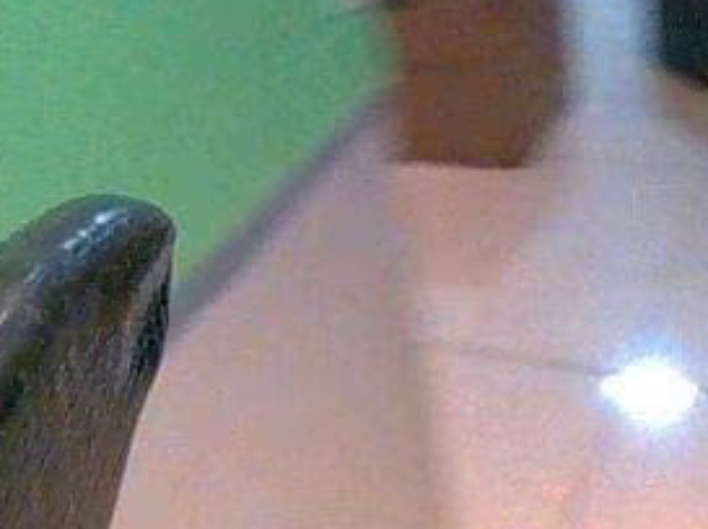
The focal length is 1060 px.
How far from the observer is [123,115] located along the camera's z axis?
426 millimetres

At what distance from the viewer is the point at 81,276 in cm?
8.3

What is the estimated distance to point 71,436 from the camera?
0.08 metres

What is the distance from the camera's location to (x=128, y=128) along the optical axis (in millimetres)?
428

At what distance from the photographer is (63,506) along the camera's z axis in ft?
0.26

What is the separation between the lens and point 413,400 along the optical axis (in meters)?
0.70

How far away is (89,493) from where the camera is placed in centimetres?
8.6
